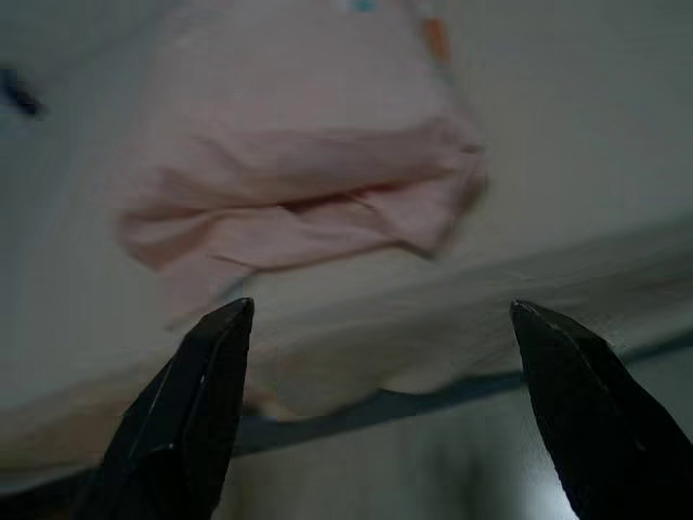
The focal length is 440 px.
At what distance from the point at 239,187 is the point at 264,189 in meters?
0.026

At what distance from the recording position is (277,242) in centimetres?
44.3

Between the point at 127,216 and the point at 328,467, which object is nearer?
the point at 127,216

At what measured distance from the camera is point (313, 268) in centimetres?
42.7

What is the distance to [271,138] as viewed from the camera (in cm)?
39.8

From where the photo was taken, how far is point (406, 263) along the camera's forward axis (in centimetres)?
41.7

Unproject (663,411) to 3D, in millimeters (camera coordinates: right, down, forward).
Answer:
(52, 25, 72)

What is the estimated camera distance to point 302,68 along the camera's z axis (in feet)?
1.331

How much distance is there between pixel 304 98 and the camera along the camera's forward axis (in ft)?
1.285

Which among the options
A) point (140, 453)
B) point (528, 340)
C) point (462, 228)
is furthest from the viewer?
point (462, 228)

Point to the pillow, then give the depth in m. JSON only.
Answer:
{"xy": [303, 184], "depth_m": 0.429}

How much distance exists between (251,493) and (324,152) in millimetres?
718

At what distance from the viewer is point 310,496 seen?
2.623 feet

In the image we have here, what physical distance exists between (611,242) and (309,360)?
32.8 cm

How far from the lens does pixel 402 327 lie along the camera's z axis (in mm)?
468

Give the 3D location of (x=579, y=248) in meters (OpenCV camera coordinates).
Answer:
(0.213, -0.007, 0.401)

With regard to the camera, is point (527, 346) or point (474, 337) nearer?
point (527, 346)

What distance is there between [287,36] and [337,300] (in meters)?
0.266
